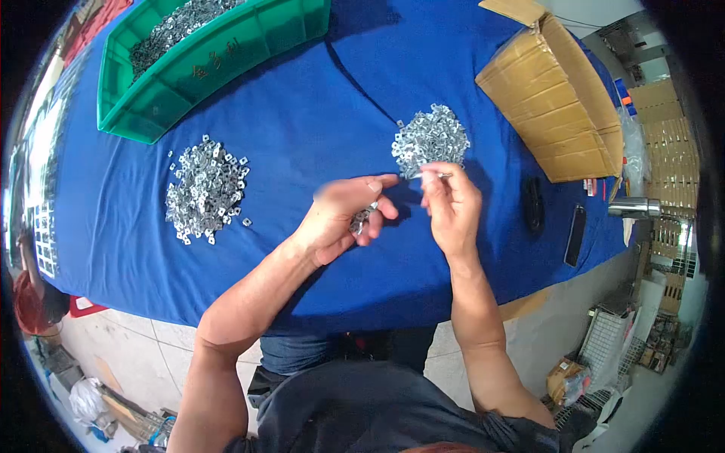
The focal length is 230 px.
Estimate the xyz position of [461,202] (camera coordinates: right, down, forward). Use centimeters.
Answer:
(11.9, -2.3, 25.0)

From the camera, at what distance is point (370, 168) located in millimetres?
340

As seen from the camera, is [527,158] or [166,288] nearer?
[166,288]

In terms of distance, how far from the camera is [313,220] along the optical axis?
0.269 meters

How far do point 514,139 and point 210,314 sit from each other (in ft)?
1.991

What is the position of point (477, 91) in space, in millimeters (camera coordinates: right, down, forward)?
(228, -251, 353)

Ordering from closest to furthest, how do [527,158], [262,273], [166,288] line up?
1. [262,273]
2. [166,288]
3. [527,158]

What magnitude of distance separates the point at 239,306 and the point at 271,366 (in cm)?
25.3

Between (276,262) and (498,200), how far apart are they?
0.376 metres

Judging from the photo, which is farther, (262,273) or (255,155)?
(255,155)

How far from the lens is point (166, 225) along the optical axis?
0.299 metres

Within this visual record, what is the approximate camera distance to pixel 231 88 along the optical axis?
302 millimetres

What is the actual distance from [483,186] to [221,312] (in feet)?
1.506

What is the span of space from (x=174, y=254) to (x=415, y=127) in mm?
456

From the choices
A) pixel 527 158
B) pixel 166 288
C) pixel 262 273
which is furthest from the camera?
pixel 527 158

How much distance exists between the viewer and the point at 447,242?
27.1 cm

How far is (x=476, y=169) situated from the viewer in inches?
14.13

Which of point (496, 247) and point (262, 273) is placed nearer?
point (262, 273)

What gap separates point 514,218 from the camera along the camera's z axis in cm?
36.8

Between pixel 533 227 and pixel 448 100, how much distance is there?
0.302m

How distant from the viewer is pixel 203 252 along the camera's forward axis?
31.6cm

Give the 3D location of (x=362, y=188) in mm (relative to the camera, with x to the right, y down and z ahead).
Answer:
(4, -40, 278)

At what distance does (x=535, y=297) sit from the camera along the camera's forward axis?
1187 millimetres
